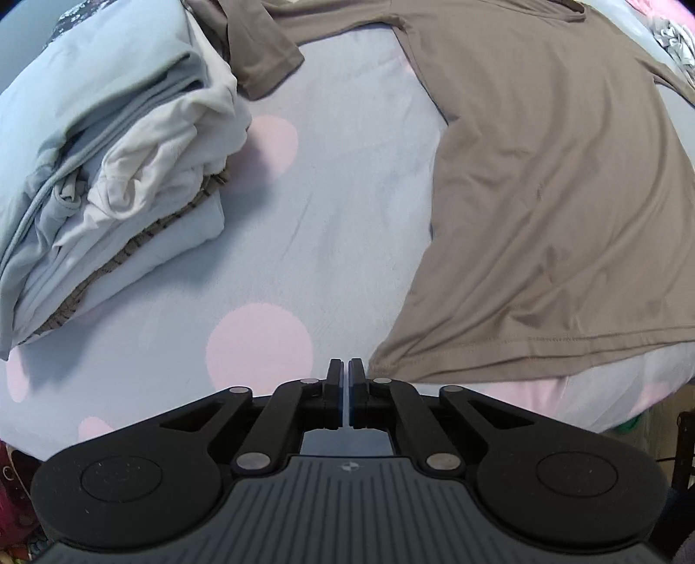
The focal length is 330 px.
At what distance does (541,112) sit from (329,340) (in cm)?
26.0

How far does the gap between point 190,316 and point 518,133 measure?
0.282 m

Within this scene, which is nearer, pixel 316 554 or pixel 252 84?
pixel 316 554

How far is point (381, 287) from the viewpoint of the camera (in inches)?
7.88

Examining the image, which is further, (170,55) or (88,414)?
(88,414)

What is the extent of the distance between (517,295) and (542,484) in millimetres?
167

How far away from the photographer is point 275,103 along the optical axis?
0.229 meters

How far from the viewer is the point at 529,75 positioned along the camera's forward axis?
0.749 ft

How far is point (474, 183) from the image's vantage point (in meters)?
0.207

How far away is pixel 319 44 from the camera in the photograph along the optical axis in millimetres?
242

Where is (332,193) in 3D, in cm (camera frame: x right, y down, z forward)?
(-1.3, -6.5, 21.2)

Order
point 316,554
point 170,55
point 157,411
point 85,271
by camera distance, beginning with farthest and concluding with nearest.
1. point 157,411
2. point 85,271
3. point 170,55
4. point 316,554

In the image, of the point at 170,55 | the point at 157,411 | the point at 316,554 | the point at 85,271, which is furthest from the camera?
the point at 157,411

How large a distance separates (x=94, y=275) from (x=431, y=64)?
0.316 meters

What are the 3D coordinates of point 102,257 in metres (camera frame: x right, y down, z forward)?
(-0.162, -0.021, 0.166)

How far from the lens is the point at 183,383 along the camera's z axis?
0.196 metres

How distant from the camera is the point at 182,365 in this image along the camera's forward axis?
19.8cm

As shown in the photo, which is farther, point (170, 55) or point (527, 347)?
point (527, 347)

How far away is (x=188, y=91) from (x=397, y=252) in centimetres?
15.4

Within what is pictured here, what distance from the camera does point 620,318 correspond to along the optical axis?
0.626 feet

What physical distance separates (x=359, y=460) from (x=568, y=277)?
8.13 inches

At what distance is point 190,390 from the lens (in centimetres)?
19.5

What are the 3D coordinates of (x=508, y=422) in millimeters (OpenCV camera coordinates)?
(43, 36, 77)
